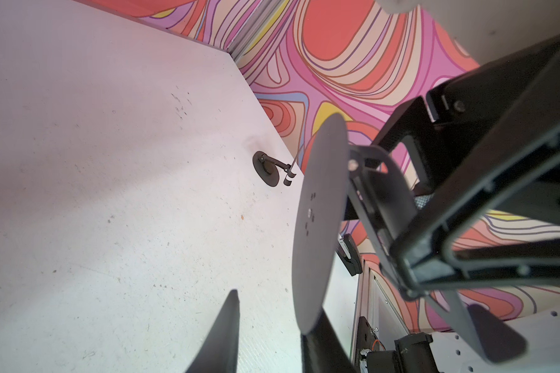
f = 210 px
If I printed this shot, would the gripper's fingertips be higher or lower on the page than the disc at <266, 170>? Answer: Lower.
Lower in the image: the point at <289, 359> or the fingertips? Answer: The point at <289, 359>.
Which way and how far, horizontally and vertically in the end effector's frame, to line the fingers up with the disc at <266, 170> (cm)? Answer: Right by 0.9 cm, down by 9.7 cm.
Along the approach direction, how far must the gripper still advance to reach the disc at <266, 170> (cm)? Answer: 36.3 cm.
